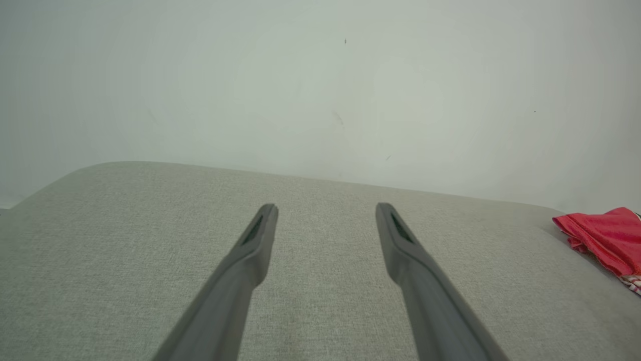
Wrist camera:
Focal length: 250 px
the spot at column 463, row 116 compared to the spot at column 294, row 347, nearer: the spot at column 294, row 347
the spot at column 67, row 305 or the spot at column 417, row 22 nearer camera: the spot at column 67, row 305
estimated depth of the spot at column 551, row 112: 67.2 centimeters
